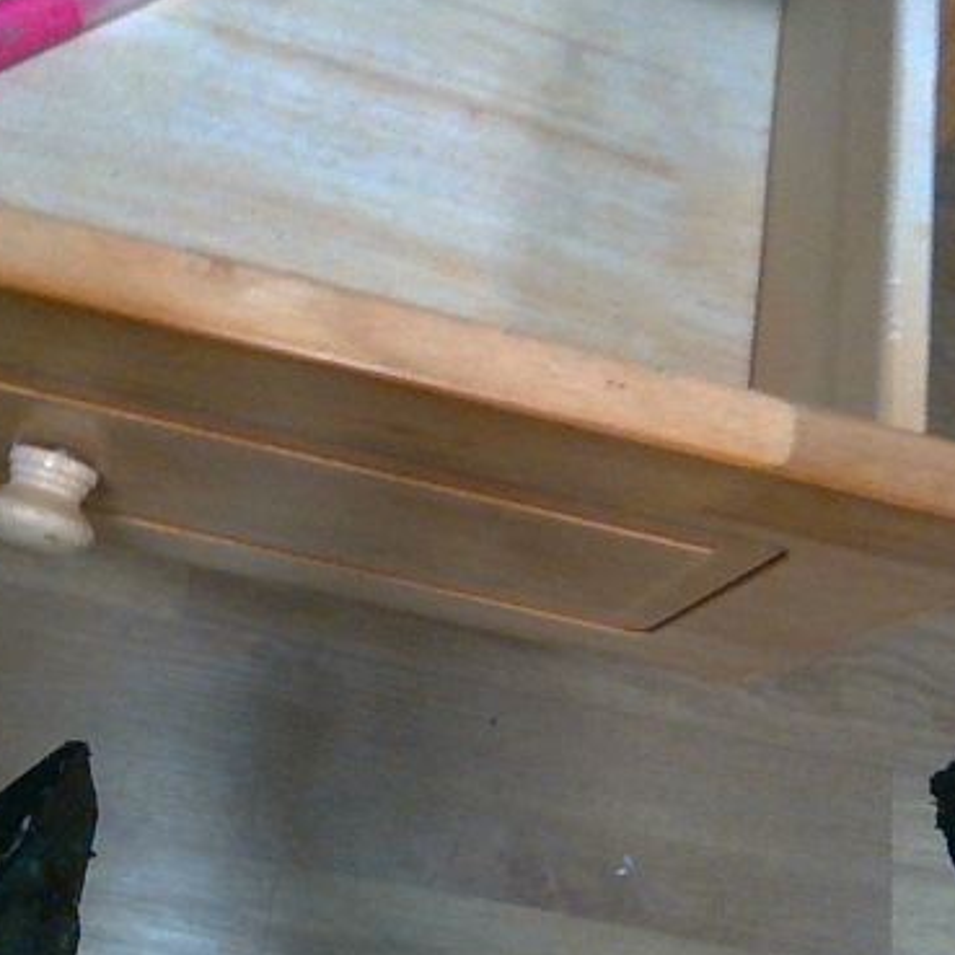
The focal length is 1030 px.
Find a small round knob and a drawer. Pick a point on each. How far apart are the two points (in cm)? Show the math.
Small round knob: pixel (34, 513), depth ≈ 20.8 cm
Drawer: pixel (459, 265), depth ≈ 28.9 cm
Difference in the image plane ≈ 11.4 cm
Depth difference = 28.9 - 20.8 = 8.1 cm
Distance = √(difference in the image plane² + depth difference²) = √(11.4² + 8.1²) = 14.0 cm
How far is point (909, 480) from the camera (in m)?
0.167
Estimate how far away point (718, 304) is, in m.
0.297
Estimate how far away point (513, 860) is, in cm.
52.8
